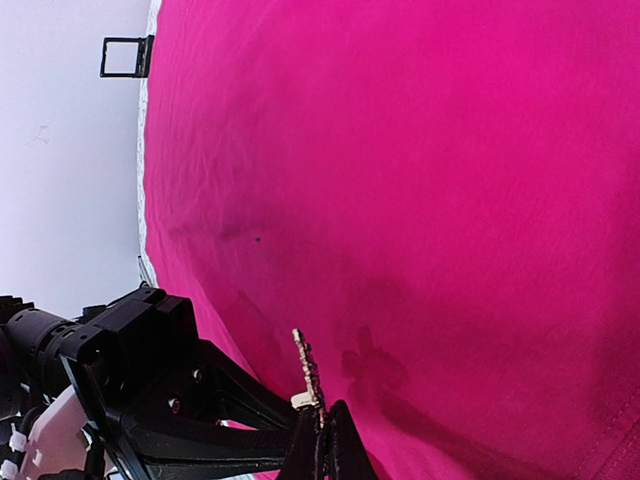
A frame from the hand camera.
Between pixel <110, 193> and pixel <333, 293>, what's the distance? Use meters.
0.669 m.

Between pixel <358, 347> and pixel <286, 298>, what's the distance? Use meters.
0.046 m.

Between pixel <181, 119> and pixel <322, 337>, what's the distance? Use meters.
0.235 m.

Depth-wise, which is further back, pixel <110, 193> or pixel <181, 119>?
Pixel <110, 193>.

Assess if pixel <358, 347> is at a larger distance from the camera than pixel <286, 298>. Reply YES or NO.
NO.

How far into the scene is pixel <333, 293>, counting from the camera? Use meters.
0.117 m.

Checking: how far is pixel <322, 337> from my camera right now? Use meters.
0.126 m.

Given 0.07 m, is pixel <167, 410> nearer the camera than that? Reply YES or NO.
NO.

